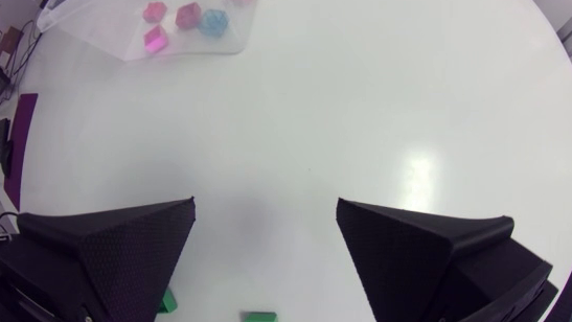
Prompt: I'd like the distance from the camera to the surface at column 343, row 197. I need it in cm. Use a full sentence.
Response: The surface at column 343, row 197 has a depth from the camera of 23.6 cm.

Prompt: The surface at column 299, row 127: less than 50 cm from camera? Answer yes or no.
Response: Yes.

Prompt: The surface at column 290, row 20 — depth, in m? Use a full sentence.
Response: The distance from the camera to the surface at column 290, row 20 is 0.270 m.

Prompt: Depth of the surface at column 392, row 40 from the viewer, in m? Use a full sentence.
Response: Measured from the camera, the surface at column 392, row 40 is 0.249 m away.

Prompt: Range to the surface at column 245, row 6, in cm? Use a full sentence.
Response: The surface at column 245, row 6 sits 23.5 cm from the camera.

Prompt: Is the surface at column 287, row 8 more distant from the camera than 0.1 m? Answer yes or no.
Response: Yes.

